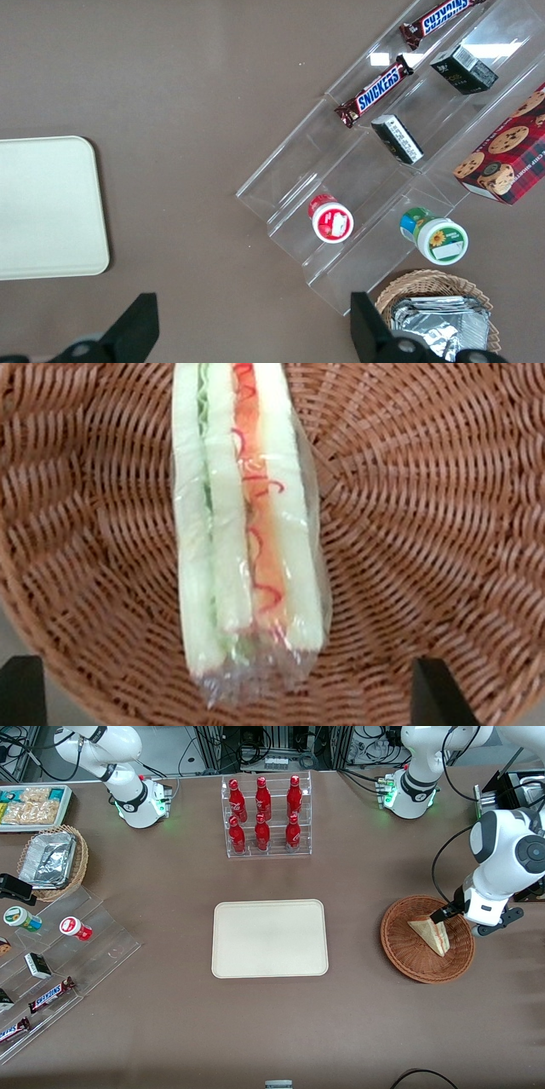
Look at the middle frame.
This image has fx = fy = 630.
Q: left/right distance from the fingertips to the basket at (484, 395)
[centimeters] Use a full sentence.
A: Measured sideways from the fingers, the position of the basket at (484, 395) is 11.3cm to the right.
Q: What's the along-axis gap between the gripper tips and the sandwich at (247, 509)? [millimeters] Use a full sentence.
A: Along where the gripper points, the separation between its tips and the sandwich at (247, 509) is 66mm.
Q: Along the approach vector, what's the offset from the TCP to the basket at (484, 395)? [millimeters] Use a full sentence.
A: Ignoring sideways offset, the basket at (484, 395) is ahead of the fingertips along the approach axis by 150mm.
